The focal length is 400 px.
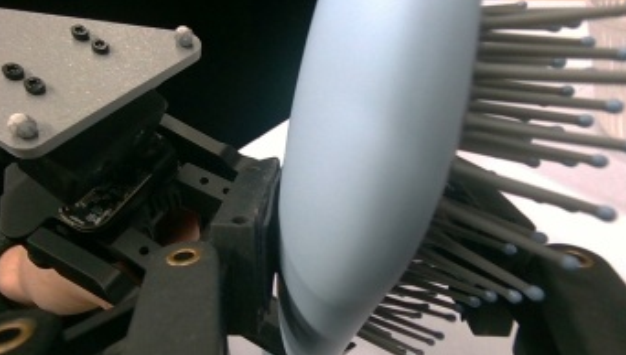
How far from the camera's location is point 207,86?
1.012 m

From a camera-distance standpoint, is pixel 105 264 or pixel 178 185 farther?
pixel 178 185

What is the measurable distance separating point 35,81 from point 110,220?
50 mm

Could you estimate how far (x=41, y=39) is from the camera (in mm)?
115

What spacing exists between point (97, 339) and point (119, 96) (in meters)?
0.067

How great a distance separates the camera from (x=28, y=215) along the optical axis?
136mm

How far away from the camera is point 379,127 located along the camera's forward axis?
49 millimetres

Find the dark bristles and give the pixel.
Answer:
(540, 118)

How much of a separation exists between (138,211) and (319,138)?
0.364ft

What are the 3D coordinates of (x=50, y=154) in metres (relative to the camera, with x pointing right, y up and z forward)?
(-0.077, 0.007, 0.118)

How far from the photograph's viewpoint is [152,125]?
0.137 m

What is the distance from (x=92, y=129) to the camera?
124mm

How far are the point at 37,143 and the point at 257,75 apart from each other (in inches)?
40.16

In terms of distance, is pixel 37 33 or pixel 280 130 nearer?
pixel 37 33

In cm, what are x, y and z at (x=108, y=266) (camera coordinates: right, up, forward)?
(-6.6, -2.9, 13.1)

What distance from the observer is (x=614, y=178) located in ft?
0.801

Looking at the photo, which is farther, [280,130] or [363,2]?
[280,130]

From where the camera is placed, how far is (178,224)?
0.589 ft
